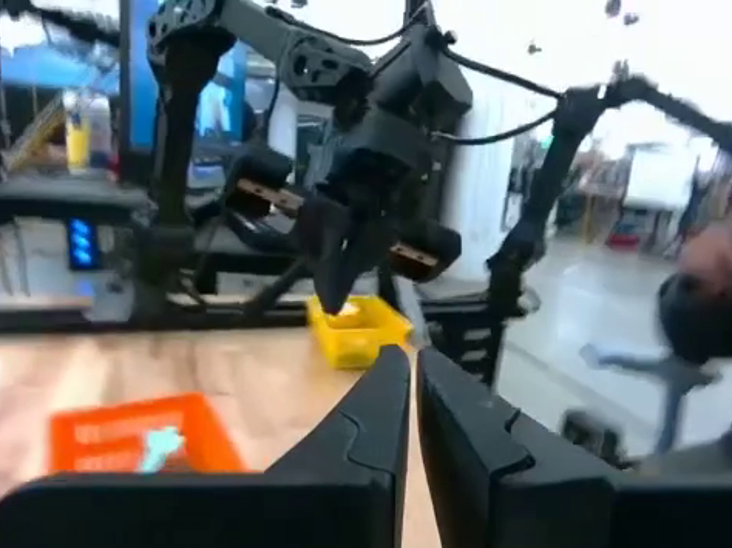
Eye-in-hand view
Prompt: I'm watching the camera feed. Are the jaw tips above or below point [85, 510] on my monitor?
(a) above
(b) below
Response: a

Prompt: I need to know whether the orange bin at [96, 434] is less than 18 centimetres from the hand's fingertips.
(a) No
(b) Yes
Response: a

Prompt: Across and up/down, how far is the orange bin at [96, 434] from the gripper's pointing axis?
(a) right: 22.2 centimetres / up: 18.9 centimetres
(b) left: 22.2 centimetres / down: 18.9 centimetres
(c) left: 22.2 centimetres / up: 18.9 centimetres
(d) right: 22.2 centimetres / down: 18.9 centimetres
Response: b

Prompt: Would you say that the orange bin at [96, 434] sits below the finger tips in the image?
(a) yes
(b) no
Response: a

